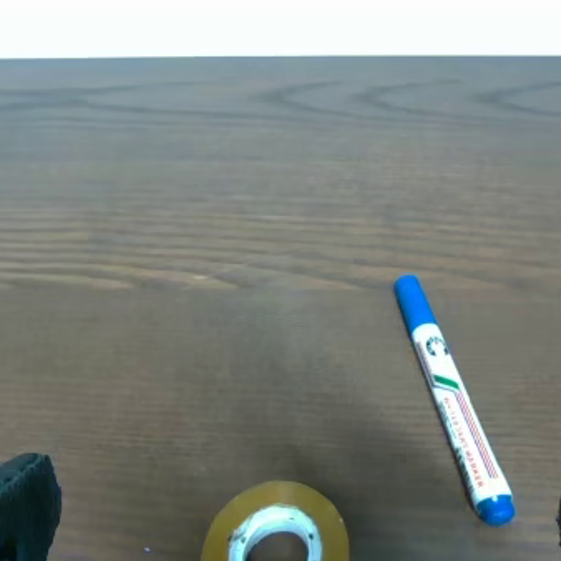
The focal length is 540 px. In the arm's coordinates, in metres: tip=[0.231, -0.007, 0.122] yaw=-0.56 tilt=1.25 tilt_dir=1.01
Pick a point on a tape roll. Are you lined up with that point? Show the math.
Tape roll: pixel (276, 508)
Spot straight below the gripper: below the image
Gap right in the image ≈ -0.011 m
Gap up in the image ≈ 0.050 m
Image right, in the arm's axes = (cos(yaw), sin(yaw)) = (cos(-0.56), sin(-0.56)) = (0.847, -0.531)
Image up, in the arm's axes = (-sin(yaw), cos(yaw)) = (0.531, 0.847)
Move = gap right × image right + gap up × image up = -0.011 × (0.847, -0.531) + 0.050 × (0.531, 0.847) = (0.017, 0.048) m
Goal = tip + move = (0.231, -0.007) + (0.017, 0.048) = (0.248, 0.041) m
Length of the move = √(0.017² + 0.048²) = 0.051 m
Lined up (within 0.02 m)? 0.051 ≥ 0.02, so no
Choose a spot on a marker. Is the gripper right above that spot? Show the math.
Marker: pixel (483, 475)
Spot straight below the gripper: below the image
Gap right in the image ≈ 0.076 m
Gap up in the image ≈ 0.064 m
Image right, in the arm's axes = (cos(yaw), sin(yaw)) = (cos(-0.56), sin(-0.56)) = (0.847, -0.531)
Image up, in the arm's axes = (-sin(yaw), cos(yaw)) = (0.531, 0.847)
Move = gap right × image right + gap up × image up = 0.076 × (0.847, -0.531) + 0.064 × (0.531, 0.847) = (0.098, 0.014) m
Goal = tip + move = (0.231, -0.007) + (0.098, 0.014) = (0.329, 0.007) m
Length of the move = √(0.098² + 0.014²) = 0.099 m
Lined up (within 0.02 m)? 0.099 ≥ 0.02, so no
